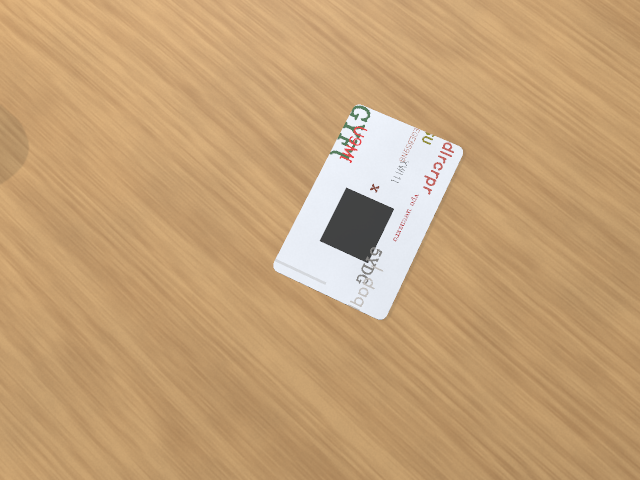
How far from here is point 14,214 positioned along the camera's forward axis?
13.46 inches

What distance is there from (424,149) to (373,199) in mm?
33

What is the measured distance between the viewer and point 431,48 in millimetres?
350

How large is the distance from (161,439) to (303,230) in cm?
10.6

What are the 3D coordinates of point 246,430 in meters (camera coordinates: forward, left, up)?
(0.311, 0.030, -0.079)

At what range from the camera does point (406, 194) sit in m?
0.33

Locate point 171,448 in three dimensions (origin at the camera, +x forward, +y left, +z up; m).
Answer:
(0.311, 0.061, -0.086)

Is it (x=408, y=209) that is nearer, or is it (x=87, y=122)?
(x=408, y=209)

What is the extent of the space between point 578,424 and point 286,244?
0.14 meters

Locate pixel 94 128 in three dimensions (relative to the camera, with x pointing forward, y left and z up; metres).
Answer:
(0.350, 0.105, 0.052)

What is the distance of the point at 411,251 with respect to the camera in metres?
0.33

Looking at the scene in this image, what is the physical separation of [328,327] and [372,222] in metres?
0.05

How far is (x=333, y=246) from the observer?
328 millimetres

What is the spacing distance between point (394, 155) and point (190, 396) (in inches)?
5.40

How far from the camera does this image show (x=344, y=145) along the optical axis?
0.34 metres

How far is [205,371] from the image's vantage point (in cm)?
31.8

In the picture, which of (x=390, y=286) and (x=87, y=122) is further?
(x=87, y=122)

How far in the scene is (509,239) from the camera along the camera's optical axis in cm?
32.5

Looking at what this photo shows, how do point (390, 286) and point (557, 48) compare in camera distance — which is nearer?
point (390, 286)

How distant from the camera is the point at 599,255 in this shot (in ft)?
1.05

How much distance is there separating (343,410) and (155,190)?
0.13 m
